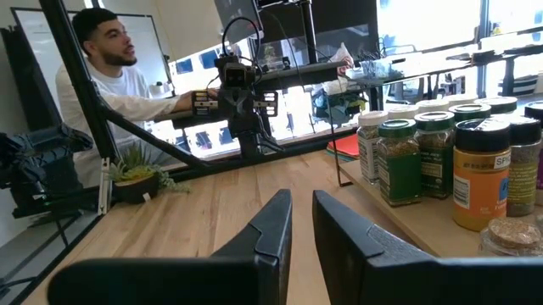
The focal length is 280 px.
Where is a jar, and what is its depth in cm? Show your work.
Pixel: (399, 152)
Edge pixels: (379, 163), (420, 161)
Apparent size = √((420 - 379)² + (163 - 161)²) = 41 px
Real size ≈ 5.2 cm
Depth = focal length × real size / apparent size = 280 × 5.2 / 41 = 35.5 cm
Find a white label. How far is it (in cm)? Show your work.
Pixel: (461, 193)
Edge pixels: (461, 178), (461, 207)
Apparent size = 207 - 178 = 29 px
Real size ≈ 3.3 cm
Depth = focal length × real size / apparent size = 280 × 3.3 / 29 = 31.9 cm
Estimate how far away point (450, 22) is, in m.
2.910
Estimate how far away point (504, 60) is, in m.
2.595
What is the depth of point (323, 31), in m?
2.718
